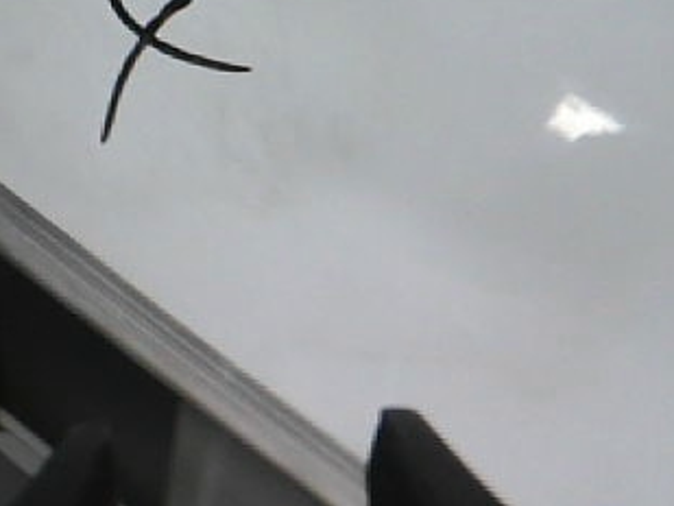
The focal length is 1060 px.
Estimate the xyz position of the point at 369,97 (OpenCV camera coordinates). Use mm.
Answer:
(9, -45, 311)

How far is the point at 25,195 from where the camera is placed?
35.2 cm

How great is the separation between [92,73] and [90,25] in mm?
15

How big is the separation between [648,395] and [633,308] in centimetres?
2.5

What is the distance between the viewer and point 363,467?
335mm

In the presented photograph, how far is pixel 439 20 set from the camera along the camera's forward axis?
0.983ft

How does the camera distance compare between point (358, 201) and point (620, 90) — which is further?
point (358, 201)

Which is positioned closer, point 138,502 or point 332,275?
point 332,275

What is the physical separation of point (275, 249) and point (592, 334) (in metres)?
0.095

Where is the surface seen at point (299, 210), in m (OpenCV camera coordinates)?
(-0.011, -0.013, 0.324)

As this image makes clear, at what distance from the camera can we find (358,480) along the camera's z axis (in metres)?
0.335

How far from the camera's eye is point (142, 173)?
0.338 metres

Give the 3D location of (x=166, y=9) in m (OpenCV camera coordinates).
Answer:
(-0.053, -0.075, 0.325)

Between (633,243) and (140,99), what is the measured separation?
0.153 metres

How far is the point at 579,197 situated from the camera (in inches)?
11.71

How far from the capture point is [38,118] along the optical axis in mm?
345

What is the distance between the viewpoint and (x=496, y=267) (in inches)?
12.15

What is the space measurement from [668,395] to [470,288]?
5.9 cm

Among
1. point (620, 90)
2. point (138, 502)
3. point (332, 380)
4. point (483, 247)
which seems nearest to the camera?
point (620, 90)

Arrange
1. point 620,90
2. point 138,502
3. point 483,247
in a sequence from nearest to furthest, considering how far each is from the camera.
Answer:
point 620,90 < point 483,247 < point 138,502

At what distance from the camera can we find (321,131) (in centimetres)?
31.7

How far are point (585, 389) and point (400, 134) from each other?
8.8cm

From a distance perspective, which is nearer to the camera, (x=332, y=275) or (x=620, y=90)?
(x=620, y=90)
